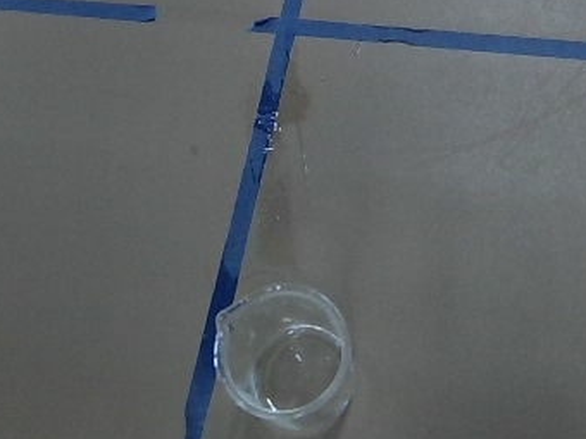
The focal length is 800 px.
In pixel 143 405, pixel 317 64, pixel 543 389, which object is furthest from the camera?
pixel 317 64

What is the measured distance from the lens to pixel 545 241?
0.349 m

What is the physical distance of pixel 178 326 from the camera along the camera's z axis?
0.359 m

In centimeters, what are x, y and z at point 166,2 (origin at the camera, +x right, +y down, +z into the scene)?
(-6.7, -11.5, 42.6)

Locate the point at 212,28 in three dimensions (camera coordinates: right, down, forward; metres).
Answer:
(-0.041, -0.100, 0.416)

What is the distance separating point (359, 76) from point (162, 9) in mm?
114

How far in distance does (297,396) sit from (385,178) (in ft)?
0.354

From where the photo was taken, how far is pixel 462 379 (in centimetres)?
33.3

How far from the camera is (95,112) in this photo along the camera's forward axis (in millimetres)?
407

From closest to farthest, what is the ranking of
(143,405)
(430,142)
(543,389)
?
(543,389), (143,405), (430,142)

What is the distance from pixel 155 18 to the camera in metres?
0.423

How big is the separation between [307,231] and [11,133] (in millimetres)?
162

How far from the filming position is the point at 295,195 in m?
0.375

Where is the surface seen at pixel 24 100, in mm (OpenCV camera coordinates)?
(-137, -61, 416)

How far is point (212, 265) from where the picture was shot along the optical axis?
1.206 feet

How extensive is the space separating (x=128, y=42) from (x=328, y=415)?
0.718 ft

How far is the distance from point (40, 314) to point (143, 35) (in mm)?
153

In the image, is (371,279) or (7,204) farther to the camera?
(7,204)

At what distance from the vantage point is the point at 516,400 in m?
0.327

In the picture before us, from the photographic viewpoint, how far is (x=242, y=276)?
36.4 centimetres

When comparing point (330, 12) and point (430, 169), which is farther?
point (330, 12)

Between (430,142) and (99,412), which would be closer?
(99,412)

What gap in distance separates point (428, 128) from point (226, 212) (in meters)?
0.104
